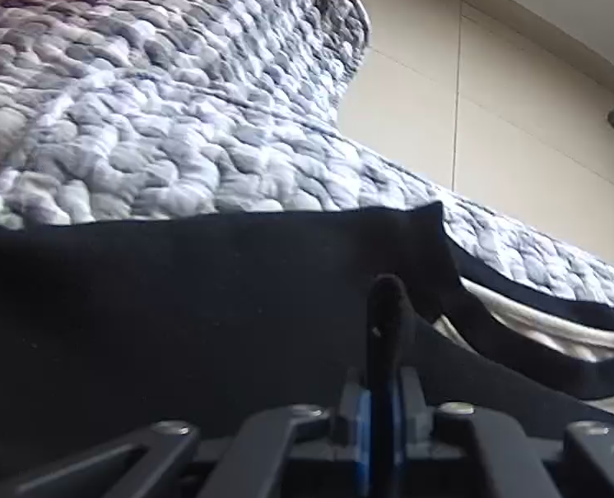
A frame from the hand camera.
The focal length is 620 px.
Input: How far is point [555, 126] from me, looking through this camera in millimeters?
Output: Around 1542 mm.
Input: Which has the larger distance to the camera, point [20, 112] or point [292, 468]?
Output: Point [20, 112] lies farther out.
Input: From where this photo was taken, how far away is point [443, 325] in millimeters?
Output: 240 mm from the camera.
Input: How far back from the lens is point [86, 399] in millimeters?
Output: The camera is 170 mm from point [86, 399].
Input: Range to point [463, 124] in millimeters?
Output: The depth is 1315 mm.
Input: What's the z-distance of point [276, 310] from the camera in millimeters?
Output: Close to 215 mm.
